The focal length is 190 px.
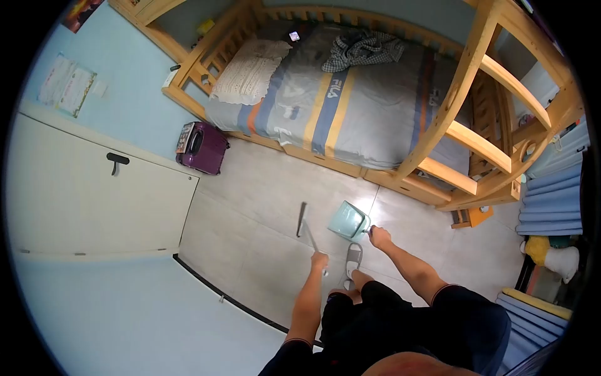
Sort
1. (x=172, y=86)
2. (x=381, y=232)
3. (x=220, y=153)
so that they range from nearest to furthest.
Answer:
(x=381, y=232), (x=172, y=86), (x=220, y=153)

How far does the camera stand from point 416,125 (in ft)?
3.08

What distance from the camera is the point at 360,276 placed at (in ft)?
3.43

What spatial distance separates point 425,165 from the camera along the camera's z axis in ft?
2.27

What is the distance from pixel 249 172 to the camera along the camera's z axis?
1.57 meters

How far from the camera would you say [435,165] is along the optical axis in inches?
26.74

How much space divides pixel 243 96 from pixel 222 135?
632 mm

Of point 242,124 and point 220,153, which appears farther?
point 220,153

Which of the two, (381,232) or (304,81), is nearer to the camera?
(381,232)

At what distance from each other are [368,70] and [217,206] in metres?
1.67

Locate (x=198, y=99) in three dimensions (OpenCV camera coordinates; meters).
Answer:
(-0.801, -0.741, 1.213)

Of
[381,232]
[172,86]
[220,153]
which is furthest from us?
[220,153]

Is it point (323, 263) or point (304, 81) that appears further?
point (304, 81)

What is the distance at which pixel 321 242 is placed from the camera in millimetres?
1395

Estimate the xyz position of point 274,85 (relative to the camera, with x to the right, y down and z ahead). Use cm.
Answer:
(-19.0, -77.7, 120.7)

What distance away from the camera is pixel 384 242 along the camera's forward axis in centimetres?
60.9

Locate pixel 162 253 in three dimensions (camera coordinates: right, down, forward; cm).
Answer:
(-139.0, 58.6, 149.3)

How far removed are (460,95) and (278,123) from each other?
3.431 ft

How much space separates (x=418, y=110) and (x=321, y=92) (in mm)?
635

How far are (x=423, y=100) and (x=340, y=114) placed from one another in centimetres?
58.0

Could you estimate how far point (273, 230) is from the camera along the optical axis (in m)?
1.50

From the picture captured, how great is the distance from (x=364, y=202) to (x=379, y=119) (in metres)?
0.63

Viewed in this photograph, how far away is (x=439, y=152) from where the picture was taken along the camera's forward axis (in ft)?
3.07
